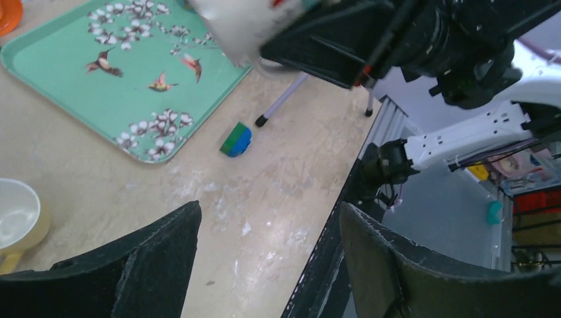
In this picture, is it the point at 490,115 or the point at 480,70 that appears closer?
the point at 480,70

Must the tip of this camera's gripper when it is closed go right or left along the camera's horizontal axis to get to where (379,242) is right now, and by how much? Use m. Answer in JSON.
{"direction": "right", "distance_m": 0.038}

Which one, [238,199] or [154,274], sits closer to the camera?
[154,274]

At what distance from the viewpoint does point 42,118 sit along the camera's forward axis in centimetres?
44.7

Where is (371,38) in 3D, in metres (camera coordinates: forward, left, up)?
(0.204, -0.062, 0.089)

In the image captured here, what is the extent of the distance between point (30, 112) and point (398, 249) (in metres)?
0.572

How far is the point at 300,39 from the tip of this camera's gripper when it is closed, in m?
0.118

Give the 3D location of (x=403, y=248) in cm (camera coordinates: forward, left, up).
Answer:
(8.6, -3.6, -2.6)

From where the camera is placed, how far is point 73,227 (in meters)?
0.416

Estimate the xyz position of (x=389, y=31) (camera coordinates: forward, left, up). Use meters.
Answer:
(0.201, -0.074, 0.092)

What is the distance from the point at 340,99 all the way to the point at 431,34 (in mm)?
556

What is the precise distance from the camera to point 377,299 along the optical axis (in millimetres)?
90

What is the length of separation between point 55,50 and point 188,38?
0.243m

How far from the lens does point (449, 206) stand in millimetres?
816

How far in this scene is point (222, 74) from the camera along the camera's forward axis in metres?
0.628

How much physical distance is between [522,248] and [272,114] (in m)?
2.522

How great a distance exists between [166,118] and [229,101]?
142 mm

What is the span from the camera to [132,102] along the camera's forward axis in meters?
0.516

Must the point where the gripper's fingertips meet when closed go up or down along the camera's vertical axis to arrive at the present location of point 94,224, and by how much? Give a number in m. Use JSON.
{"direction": "down", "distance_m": 0.071}

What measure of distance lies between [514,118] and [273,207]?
44.5 centimetres

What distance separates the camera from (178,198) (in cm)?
49.8

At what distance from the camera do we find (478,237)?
0.824 m

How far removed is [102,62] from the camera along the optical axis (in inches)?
20.38

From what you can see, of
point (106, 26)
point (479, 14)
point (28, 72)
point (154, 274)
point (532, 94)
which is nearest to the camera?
point (154, 274)

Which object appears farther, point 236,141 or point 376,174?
point 376,174

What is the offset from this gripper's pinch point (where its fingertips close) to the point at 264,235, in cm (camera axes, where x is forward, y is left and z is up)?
(39.6, 3.2, -11.7)

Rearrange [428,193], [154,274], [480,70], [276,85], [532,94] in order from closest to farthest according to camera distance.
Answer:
[154,274], [480,70], [532,94], [276,85], [428,193]
